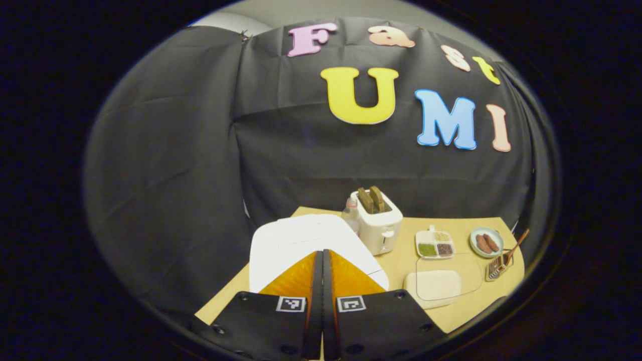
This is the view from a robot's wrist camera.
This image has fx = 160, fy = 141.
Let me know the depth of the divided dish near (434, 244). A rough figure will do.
47 cm.
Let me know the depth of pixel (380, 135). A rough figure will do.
66 cm.
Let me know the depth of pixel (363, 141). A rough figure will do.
69 cm.
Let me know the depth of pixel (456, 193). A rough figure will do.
63 cm.
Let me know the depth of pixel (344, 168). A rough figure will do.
75 cm.
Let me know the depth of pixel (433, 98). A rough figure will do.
50 cm.
